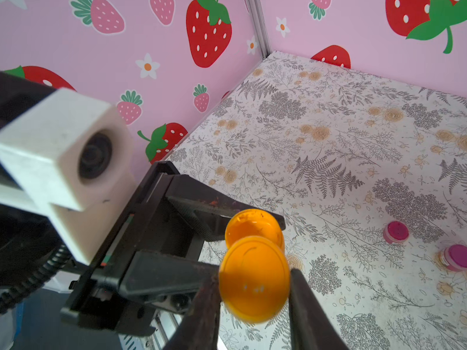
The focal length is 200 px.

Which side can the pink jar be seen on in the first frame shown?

Right

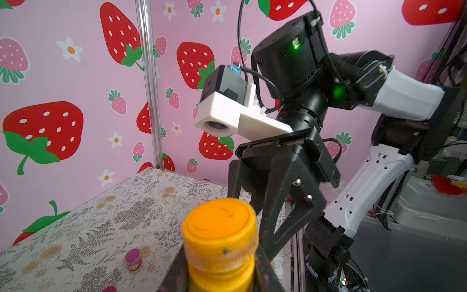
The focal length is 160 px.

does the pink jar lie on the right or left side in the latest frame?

Left

